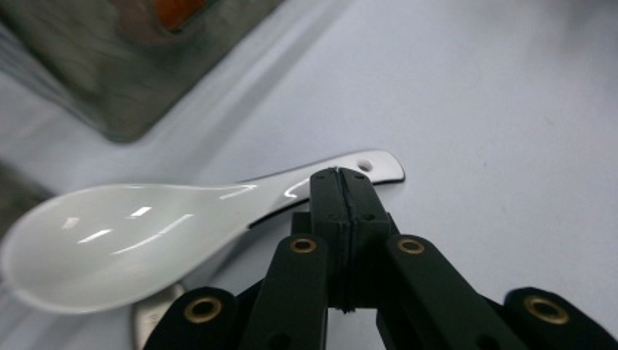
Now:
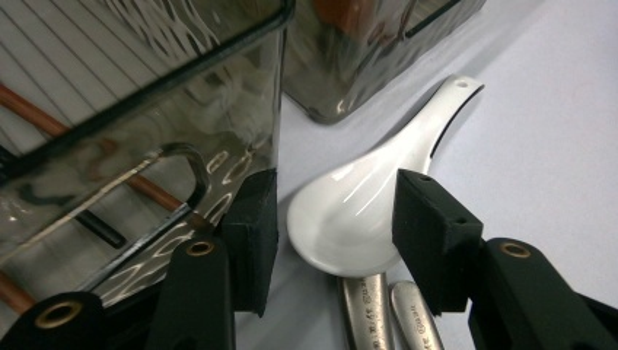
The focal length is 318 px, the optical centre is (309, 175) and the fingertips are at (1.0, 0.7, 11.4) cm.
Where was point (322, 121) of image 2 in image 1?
[120, 140]
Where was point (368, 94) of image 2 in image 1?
[169, 99]
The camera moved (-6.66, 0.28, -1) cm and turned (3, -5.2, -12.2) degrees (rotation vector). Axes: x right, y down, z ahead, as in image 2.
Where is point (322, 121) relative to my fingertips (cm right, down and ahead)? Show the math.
Match in image 1: (120, 140)
Lens distortion: small
Corrected for the turn = (120, 140) rotated by (-3, 5.2, 12.2) degrees = (167, 124)
Shift in x = 167 - 322 = -155 px
Pixels from centre = 167 - 309 = -142 px
Depth = (focal length * move right - pixels from centre * move ahead) / shift = (318 * (-6.66) - (-142) * (-1)) / (-155) = (-2117.88 - 142) / (-155) = -2259.88 / (-155) = 14.6 cm
Right of the camera = (x - centre x) * depth / focal length = (322 - 309) * 14.6 / 318 = 0.6 cm
Down from the camera = (y - centre y) * depth / focal length = (121 - 175) * 14.6 / 318 = -2.5 cm
Offset = (right, down, depth) - fingertips = (0.6, -2.5, 14.6) - (1.0, 0.7, 11.4) = (-0.4, -3.2, 3.2) cm
Between the fingers? no
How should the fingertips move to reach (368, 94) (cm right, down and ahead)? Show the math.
Match in image 1: (169, 99)
Lens distortion: small
Corrected for the turn = (169, 99) rotated by (-3, 5.2, 12.2) degrees = (220, 95)
Shift in x = 220 - 368 = -148 px
Pixels from centre = 220 - 309 = -89 px
Depth = (focal length * move right - pixels from centre * move ahead) / shift = (318 * (-6.66) - (-89) * (-1)) / (-148) = (-2117.88 - 89) / (-148) = -2206.88 / (-148) = 14.9 cm
Right of the camera = (x - centre x) * depth / focal length = (368 - 309) * 14.9 / 318 = 2.8 cm
Down from the camera = (y - centre y) * depth / focal length = (94 - 175) * 14.9 / 318 = -3.8 cm
Offset = (right, down, depth) - fingertips = (2.8, -3.8, 14.9) - (1.0, 0.7, 11.4) = (1.8, -4.5, 3.5) cm
Between the fingers? no
